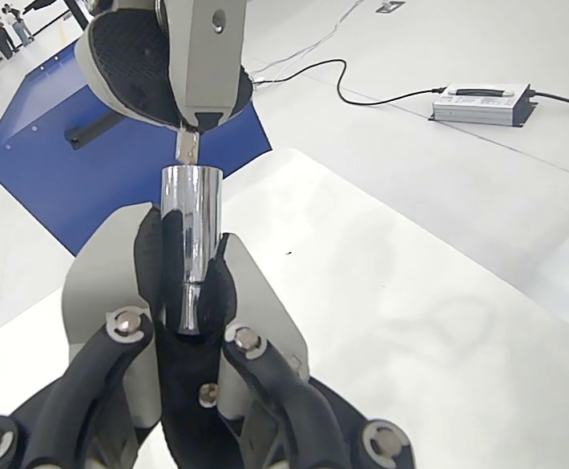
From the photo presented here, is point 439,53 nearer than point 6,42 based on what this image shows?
Yes

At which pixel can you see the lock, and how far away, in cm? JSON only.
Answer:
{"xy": [192, 212], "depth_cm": 11.0}

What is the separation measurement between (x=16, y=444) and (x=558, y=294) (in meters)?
0.722

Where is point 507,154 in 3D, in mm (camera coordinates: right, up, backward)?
(669, 242, -1331)

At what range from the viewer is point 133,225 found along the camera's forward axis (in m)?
0.103

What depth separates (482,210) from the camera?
1.215 metres

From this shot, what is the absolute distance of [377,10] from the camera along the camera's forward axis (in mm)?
2448

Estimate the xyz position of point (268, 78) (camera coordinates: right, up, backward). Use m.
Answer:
(-0.098, 0.950, -2.388)

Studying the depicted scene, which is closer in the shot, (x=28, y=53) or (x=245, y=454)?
(x=245, y=454)

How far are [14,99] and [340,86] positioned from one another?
5.162ft

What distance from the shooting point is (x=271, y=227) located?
491 millimetres

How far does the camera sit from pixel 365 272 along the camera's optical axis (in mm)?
400

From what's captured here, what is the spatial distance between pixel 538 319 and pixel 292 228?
0.245 m

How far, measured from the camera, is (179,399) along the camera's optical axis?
0.100m

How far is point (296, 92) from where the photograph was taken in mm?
2120

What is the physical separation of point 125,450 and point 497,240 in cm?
120.1

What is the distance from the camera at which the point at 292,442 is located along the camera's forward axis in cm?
7.0

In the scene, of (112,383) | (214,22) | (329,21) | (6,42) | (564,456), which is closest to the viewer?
(112,383)
